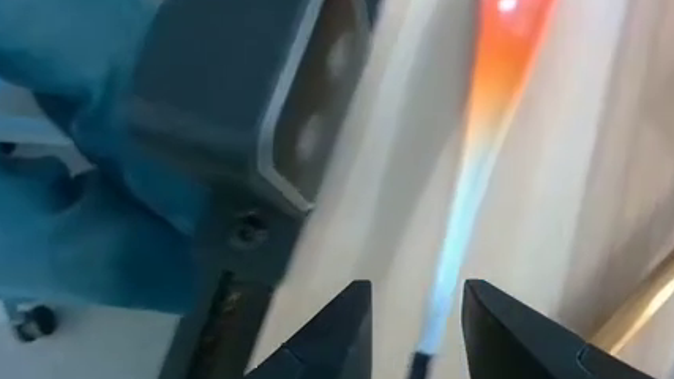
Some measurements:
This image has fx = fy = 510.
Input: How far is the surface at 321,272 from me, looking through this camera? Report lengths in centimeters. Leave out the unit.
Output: 12.6
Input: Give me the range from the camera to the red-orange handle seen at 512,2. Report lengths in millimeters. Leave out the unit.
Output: 130
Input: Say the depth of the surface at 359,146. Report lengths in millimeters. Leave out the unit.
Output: 132
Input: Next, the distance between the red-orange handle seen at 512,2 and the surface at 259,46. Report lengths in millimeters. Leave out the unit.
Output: 80
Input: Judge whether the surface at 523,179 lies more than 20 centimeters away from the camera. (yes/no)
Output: no
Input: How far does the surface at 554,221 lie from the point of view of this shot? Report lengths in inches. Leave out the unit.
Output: 4.9
